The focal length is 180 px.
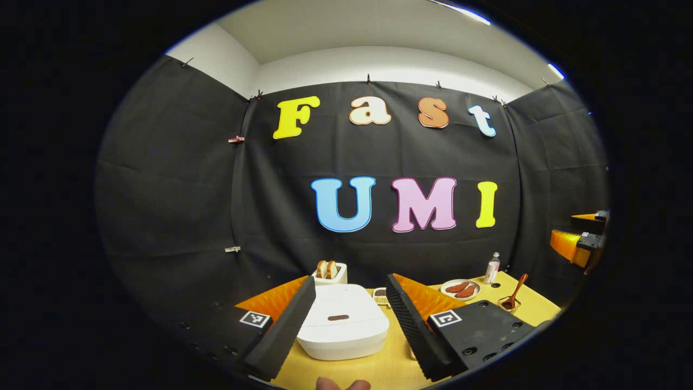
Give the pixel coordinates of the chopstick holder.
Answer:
[513,307]

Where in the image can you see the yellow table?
(379, 368)

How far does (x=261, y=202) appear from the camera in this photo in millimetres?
893

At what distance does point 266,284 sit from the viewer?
0.865 metres

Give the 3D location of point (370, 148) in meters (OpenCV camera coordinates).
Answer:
(0.117, -0.301, 0.875)

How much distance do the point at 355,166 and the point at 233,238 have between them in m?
0.845

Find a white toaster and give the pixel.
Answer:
(339, 277)

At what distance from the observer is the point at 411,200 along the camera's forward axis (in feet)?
2.695

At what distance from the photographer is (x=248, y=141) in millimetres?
913

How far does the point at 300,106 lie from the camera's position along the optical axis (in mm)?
926

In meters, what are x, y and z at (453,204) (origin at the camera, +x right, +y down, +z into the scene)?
(0.532, 0.032, 0.757)

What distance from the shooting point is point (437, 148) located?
31.66 inches

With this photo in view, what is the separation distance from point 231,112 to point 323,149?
0.719 meters

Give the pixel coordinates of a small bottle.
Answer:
(492, 268)

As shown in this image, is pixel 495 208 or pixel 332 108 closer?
pixel 495 208

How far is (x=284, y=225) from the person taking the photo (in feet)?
2.871

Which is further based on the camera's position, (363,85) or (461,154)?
(363,85)

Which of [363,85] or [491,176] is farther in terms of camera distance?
[363,85]

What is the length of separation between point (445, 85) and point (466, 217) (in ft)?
3.445

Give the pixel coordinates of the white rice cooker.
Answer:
[342, 322]

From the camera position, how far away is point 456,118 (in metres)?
0.776

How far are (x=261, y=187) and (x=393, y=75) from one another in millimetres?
1273
